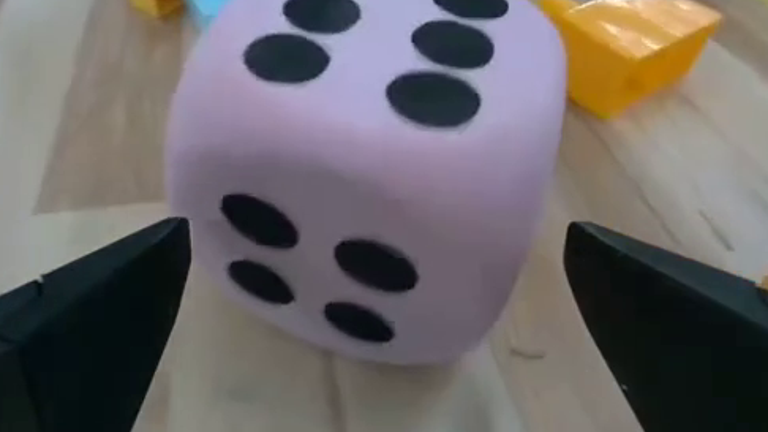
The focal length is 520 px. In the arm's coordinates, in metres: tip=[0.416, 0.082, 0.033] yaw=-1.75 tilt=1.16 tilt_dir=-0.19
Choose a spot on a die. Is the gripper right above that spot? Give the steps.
Die: at (368, 102)
Going straight down, the gripper lands at: (380, 240)
Gap right in the picture ≈ -0.004 m
Gap up in the picture ≈ 0.006 m
Picture right, in the arm's axes = (cos(yaw), sin(yaw)) = (cos(-1.75), sin(-1.75)) = (-0.178, -0.984)
Picture up, in the arm's axes = (-sin(yaw), cos(yaw)) = (0.984, -0.178)
Move = gap right · picture right + gap up · picture up = -0.004 · (-0.178, -0.984) + 0.006 · (0.984, -0.178) = (0.007, 0.003) m
New position = tip + move = (0.416, 0.082) + (0.007, 0.003) = (0.423, 0.085) m
Distance to move = √(0.007² + 0.003²) = 0.008 m
Lined up (within 0.02 m)? 0.008 < 0.02, so yes
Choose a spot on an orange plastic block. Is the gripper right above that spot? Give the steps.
Orange plastic block: at (636, 38)
Going straight down, the gripper lands at: (380, 240)
Gap right in the picture ≈ 0.109 m
Gap up in the picture ≈ 0.109 m
Picture right, in the arm's axes = (cos(yaw), sin(yaw)) = (cos(-1.75), sin(-1.75)) = (-0.178, -0.984)
Picture up, in the arm's axes = (-sin(yaw), cos(yaw)) = (0.984, -0.178)
Move = gap right · picture right + gap up · picture up = 0.109 · (-0.178, -0.984) + 0.109 · (0.984, -0.178) = (0.088, -0.127) m
New position = tip + move = (0.416, 0.082) + (0.088, -0.127) = (0.504, -0.045) m
Distance to move = √(0.088² + (-0.127)²) = 0.155 m
Lined up (within 0.02 m)? 0.155 ≥ 0.02, so no
